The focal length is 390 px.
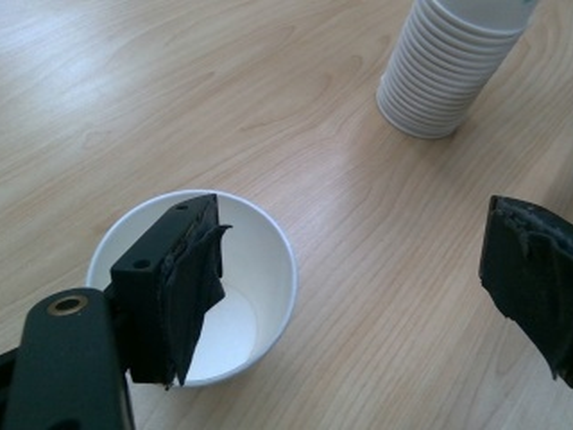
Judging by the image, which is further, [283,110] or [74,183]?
[283,110]

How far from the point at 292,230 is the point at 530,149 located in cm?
22.2

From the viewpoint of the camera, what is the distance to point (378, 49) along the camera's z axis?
1.155 feet

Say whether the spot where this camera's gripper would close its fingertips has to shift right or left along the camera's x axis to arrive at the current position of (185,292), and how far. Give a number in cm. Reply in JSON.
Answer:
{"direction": "left", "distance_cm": 3.8}

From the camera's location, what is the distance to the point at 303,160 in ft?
0.896

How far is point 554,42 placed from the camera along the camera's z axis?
40.6cm

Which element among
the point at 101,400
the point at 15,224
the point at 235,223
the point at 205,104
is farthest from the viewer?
the point at 205,104

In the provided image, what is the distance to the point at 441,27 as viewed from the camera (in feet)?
0.763

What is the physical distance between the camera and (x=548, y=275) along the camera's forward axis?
0.236 feet

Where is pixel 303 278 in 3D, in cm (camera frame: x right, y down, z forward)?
(1.0, 3.7, 22.8)

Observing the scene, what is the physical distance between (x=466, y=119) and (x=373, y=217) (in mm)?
141

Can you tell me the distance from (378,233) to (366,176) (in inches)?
1.81

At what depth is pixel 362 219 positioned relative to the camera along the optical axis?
0.833 ft

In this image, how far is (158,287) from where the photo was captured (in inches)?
2.78

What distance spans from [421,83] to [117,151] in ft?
0.685

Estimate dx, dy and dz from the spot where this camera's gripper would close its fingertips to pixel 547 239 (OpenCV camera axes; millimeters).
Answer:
(34, -3, -40)

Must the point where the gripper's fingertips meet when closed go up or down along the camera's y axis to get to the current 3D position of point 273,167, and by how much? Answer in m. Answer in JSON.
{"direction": "up", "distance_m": 0.040}

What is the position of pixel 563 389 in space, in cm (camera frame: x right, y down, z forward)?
(16.0, 10.1, 21.3)

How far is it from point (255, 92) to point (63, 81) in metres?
0.132

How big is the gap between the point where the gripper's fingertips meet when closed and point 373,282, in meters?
0.129

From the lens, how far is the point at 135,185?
0.245 metres

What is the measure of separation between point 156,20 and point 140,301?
32.2 centimetres

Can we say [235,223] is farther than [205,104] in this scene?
No

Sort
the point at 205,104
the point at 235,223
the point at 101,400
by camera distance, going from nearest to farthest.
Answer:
the point at 101,400
the point at 235,223
the point at 205,104

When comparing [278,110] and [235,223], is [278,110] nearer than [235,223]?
No

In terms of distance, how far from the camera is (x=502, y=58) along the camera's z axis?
245mm

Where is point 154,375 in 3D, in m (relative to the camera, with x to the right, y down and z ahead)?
(-0.025, 0.031, 0.076)
